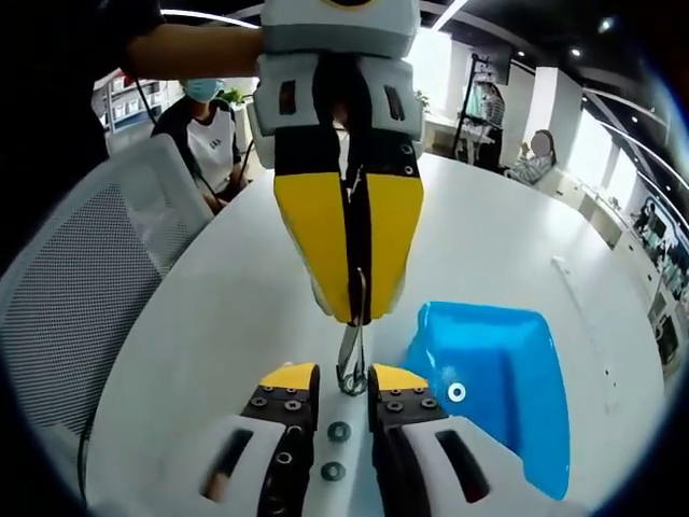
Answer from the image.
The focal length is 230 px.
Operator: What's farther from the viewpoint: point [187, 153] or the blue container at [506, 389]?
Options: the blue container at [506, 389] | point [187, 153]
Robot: point [187, 153]
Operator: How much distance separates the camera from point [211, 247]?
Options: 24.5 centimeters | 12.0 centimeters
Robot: 24.5 centimeters
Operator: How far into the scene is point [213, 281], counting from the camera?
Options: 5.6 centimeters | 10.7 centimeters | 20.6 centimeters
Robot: 20.6 centimeters
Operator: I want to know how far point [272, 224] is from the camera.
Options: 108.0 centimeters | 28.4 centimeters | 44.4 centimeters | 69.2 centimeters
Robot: 28.4 centimeters
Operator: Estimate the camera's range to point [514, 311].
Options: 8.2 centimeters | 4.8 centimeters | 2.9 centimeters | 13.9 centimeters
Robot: 13.9 centimeters
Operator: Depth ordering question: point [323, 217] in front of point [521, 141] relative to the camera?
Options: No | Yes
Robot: Yes
